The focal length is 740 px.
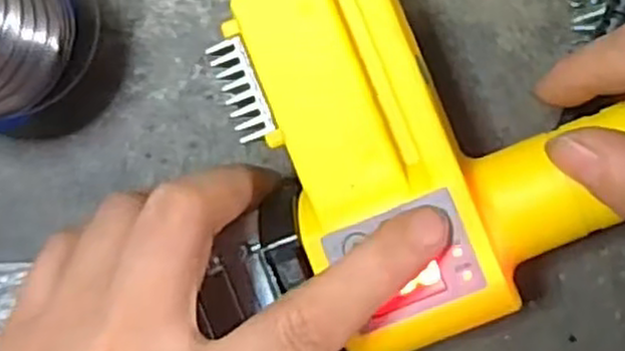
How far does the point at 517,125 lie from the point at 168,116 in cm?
12.2

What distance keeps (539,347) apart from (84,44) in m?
0.188

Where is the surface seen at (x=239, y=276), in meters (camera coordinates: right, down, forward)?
(-0.021, 0.030, 0.236)

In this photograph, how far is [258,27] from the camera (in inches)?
8.26

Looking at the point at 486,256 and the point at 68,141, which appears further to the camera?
the point at 68,141

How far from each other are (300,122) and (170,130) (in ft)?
0.235

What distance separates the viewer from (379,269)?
190 millimetres

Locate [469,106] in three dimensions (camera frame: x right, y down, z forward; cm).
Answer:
(5.5, -2.4, 25.2)

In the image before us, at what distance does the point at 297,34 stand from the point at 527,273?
117 mm

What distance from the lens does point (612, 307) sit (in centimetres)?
25.3

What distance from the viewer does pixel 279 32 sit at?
0.687ft

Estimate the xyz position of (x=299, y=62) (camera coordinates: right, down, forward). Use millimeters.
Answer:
(-3, -32, 209)

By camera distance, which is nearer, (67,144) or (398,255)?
(398,255)

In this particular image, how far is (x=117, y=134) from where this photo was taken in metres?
0.265

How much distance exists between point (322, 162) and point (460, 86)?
0.235ft

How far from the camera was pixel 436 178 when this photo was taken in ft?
0.661

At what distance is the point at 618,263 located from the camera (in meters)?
0.253

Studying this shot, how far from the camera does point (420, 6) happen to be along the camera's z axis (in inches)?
10.02

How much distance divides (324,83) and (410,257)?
5.4 cm

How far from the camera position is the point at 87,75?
265 mm

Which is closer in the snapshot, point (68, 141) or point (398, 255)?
point (398, 255)
